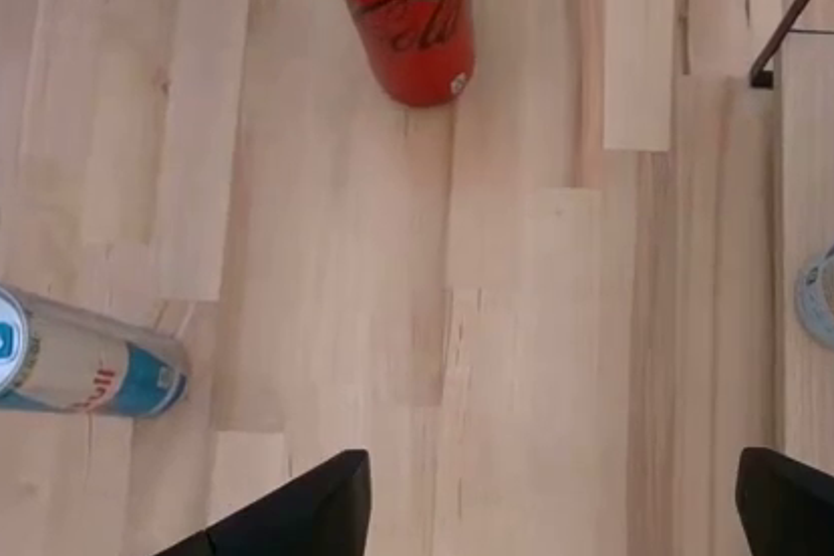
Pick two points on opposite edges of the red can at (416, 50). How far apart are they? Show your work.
Physical size ≈ 6.0 cm
Opposite edges: (367, 50), (472, 50)
Size in the image = 472 − 367 = 105 px
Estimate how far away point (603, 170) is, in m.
0.403
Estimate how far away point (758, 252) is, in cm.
39.6
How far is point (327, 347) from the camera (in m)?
0.392
